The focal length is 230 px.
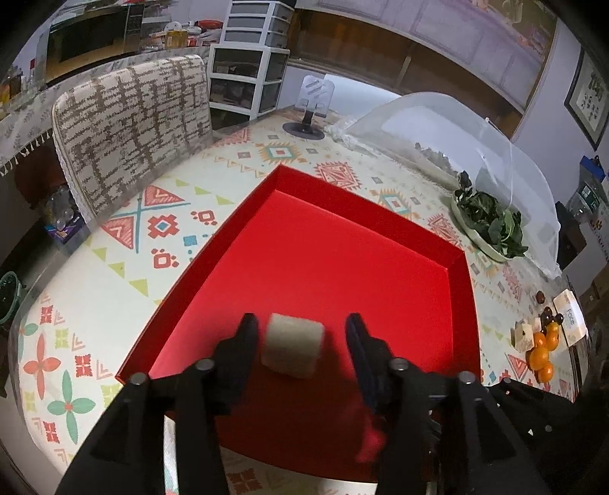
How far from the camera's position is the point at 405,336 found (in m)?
0.178

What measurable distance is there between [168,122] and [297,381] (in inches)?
21.18

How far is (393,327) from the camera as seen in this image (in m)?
0.181

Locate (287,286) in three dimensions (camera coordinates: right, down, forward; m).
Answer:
(-0.011, 0.022, 0.181)

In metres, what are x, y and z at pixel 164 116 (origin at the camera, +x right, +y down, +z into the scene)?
(-0.294, -0.302, 0.367)

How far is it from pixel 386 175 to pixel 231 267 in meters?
0.311

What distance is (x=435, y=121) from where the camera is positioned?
1.276 ft

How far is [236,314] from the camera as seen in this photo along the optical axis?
0.512ft

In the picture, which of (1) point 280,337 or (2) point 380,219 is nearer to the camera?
(1) point 280,337

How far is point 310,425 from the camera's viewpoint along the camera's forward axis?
120mm

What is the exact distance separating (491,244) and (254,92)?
1301mm

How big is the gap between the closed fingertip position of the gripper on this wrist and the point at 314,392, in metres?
0.053

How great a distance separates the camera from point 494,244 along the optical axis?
29.3 cm

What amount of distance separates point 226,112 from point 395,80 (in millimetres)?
1065

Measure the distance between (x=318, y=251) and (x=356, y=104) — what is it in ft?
2.561

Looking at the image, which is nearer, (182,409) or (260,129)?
(182,409)

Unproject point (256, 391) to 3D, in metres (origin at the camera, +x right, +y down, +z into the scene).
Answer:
(-0.029, 0.083, 0.127)

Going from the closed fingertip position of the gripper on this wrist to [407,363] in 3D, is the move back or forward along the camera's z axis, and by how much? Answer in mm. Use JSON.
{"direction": "back", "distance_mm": 57}

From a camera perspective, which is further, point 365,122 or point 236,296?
point 365,122

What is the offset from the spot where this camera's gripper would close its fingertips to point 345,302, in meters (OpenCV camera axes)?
(0.035, 0.001, 0.055)

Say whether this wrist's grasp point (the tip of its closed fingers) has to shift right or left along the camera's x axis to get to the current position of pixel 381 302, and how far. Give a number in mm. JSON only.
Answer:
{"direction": "right", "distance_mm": 70}

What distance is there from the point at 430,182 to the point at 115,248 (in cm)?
51.9

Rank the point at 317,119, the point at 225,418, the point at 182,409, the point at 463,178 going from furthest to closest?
the point at 317,119, the point at 463,178, the point at 225,418, the point at 182,409

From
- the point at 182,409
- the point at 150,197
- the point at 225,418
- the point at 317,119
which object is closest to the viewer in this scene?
the point at 182,409

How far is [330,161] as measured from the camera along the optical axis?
339mm

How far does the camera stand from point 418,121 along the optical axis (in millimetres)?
390

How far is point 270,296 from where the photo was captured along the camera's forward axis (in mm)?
171
